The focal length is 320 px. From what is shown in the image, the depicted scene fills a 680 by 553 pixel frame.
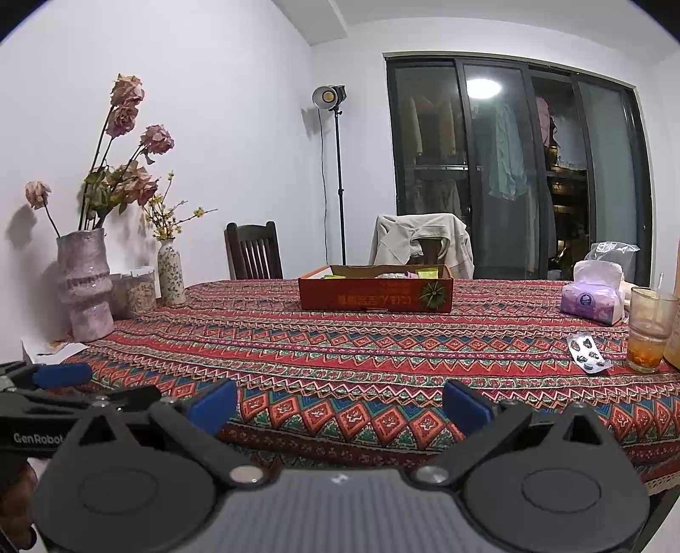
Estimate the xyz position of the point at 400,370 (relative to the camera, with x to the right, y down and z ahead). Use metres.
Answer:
(0.073, 0.079, 0.384)

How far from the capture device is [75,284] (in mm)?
479

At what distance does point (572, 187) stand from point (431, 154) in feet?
5.808

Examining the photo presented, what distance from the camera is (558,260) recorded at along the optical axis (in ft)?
9.730

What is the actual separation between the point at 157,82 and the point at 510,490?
127.4 centimetres

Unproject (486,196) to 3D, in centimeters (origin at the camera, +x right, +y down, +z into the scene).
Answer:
(126.1, -96.2, 241.8)

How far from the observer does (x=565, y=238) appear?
2.797 m

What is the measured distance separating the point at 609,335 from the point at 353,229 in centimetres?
194.5

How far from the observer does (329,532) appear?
4.2 cm

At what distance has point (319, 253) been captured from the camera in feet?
7.119

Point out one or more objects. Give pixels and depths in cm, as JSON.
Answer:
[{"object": "tissue pack", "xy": [593, 297], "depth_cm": 48.0}, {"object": "foil blister pack", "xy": [587, 354], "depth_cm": 34.3}]

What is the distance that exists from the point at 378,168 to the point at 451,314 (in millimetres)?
1833

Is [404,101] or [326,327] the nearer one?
[326,327]

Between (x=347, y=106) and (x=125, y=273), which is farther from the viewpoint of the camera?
(x=347, y=106)

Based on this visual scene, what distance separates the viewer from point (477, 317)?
0.568m

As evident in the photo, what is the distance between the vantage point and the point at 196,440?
0.064 m

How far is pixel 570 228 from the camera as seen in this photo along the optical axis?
8.996 ft

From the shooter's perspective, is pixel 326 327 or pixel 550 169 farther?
pixel 550 169
